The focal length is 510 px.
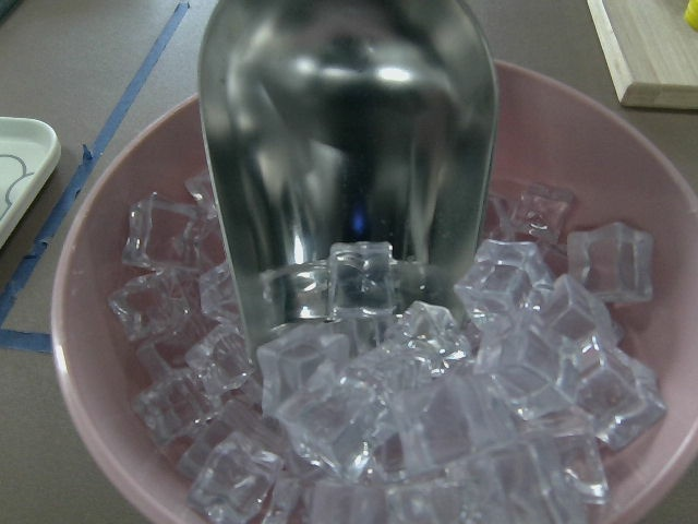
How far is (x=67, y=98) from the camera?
1.187ft

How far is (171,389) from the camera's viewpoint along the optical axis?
0.171 meters

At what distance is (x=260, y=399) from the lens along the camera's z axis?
172 millimetres

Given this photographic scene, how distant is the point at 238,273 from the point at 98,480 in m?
0.114

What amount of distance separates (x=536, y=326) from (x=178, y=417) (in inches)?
4.62

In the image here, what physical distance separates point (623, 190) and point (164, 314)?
17.8 cm

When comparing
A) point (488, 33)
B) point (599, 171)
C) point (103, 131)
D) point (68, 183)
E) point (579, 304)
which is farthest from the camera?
point (488, 33)

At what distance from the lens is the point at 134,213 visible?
184mm

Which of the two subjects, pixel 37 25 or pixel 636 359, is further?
pixel 37 25

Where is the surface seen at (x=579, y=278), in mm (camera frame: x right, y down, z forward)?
(89, 5, 196)

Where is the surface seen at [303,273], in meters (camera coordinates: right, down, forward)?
(-0.015, 0.003, 0.169)

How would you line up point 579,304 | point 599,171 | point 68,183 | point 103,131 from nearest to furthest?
point 579,304, point 599,171, point 68,183, point 103,131

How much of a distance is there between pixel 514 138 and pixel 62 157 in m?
0.277

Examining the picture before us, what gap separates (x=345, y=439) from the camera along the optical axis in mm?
123

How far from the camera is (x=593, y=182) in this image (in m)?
0.203

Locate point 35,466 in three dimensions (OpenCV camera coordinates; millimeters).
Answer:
(-133, 86, 214)

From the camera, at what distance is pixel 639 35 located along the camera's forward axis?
364mm

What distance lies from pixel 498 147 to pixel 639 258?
7.7 centimetres

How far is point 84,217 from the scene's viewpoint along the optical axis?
166 millimetres

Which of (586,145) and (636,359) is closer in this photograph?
(636,359)

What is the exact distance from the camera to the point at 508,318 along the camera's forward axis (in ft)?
0.502

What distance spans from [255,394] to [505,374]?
0.083 m

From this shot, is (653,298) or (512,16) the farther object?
(512,16)
